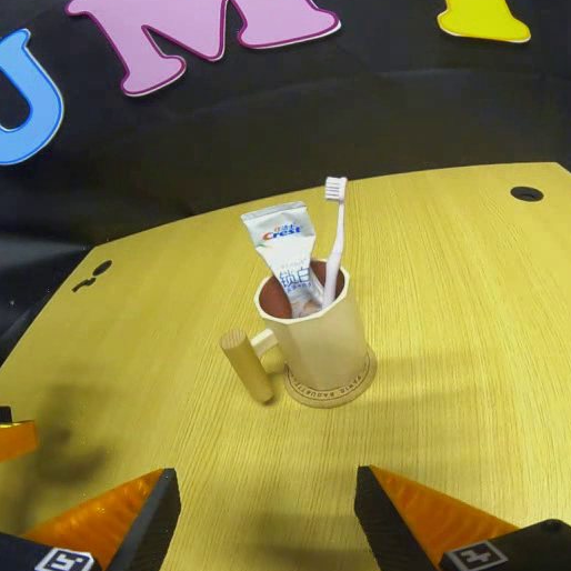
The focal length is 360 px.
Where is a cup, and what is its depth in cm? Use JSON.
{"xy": [329, 358], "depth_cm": 26.7}
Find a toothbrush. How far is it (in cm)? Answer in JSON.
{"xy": [333, 180], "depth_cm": 23.0}
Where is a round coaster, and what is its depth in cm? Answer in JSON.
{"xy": [309, 397], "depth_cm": 30.4}
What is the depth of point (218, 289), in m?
0.491
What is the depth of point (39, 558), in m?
0.062
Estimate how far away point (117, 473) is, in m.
0.321
